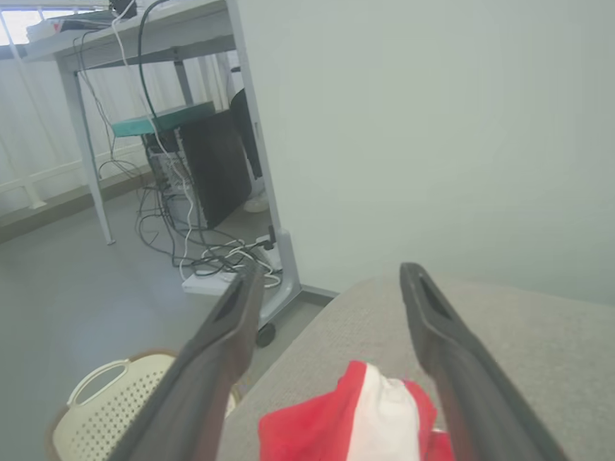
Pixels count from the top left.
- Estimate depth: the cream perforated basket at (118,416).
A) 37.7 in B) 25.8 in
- B
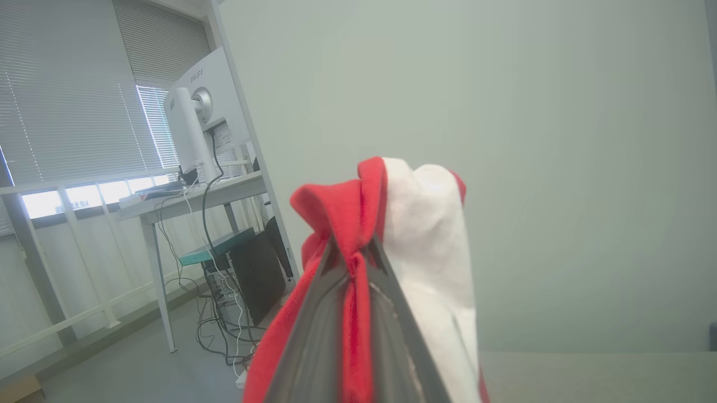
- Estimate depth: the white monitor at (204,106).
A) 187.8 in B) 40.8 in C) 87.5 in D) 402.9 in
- B
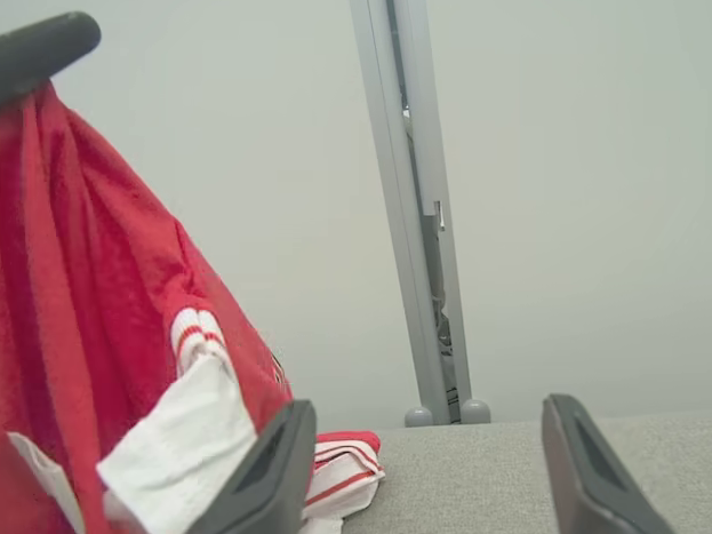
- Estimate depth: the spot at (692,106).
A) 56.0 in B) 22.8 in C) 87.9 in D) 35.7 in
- B
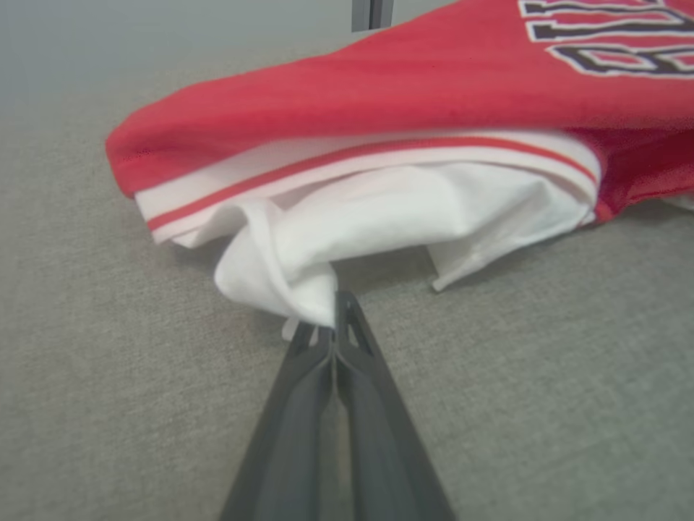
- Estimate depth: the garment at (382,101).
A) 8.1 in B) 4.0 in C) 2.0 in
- B
